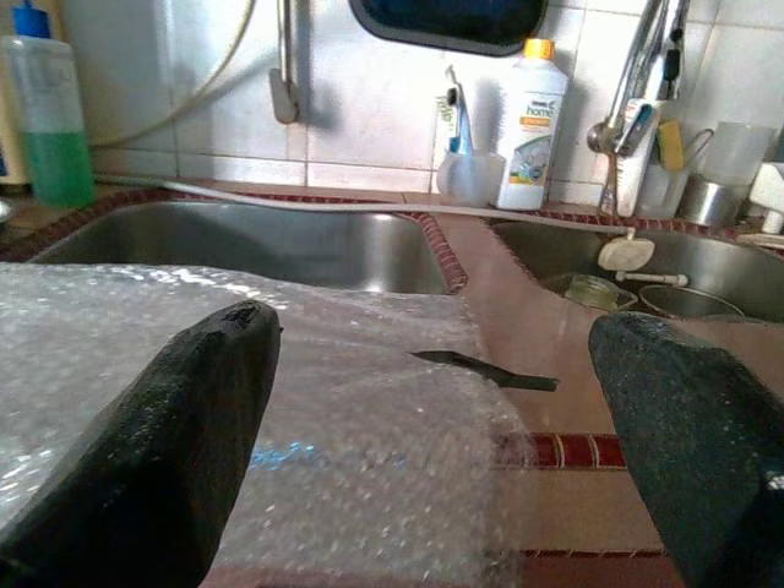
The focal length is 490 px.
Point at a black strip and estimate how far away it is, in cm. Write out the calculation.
Position in the image: (484, 369)
Opposite edges: (413, 352), (556, 390)
Apparent span = √((556 − 413)² + (390 − 352)²) = 148 px
True span ≈ 9.2 cm
Distance from the camera = focal length × true span / apparent span = 490 × 9.2 / 148 = 30.5 cm
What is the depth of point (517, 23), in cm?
65.2
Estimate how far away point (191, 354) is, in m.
0.073
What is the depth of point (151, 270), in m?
0.361
